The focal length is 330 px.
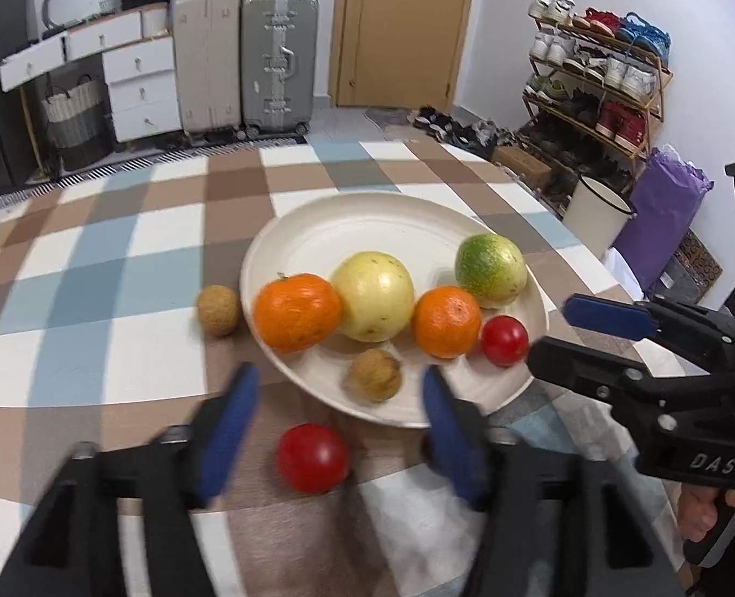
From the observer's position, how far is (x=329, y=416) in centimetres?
16.5

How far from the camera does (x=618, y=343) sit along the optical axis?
229 mm

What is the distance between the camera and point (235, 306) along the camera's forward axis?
180 mm

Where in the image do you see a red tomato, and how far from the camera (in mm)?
(505,339), 177 mm

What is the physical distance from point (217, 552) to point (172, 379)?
0.099 m

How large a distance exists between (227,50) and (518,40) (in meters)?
1.657

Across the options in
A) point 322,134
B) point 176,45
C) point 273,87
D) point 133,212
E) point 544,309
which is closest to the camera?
point 544,309

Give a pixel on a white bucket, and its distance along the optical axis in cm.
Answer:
[594,210], 93.3 cm

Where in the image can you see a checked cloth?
(77, 289)

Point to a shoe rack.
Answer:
(597, 78)

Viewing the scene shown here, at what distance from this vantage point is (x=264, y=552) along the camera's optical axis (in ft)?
0.365

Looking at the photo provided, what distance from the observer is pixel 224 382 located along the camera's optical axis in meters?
0.167

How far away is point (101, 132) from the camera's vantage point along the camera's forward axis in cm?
115.5

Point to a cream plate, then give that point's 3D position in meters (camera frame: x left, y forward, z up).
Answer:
[348, 225], at (0.015, 0.264, 0.059)

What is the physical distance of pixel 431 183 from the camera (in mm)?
359

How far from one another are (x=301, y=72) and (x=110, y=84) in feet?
3.066

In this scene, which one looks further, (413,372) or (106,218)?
(106,218)

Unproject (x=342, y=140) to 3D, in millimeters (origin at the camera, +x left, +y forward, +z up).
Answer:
(115, 1512, 780)

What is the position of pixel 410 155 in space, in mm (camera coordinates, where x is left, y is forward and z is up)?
(-59, 409, 188)

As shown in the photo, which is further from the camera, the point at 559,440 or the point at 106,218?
the point at 106,218

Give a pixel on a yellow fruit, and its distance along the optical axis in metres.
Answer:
(374, 295), 0.163 metres

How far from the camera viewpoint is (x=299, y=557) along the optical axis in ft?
0.370

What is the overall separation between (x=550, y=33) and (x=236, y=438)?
1.796 metres
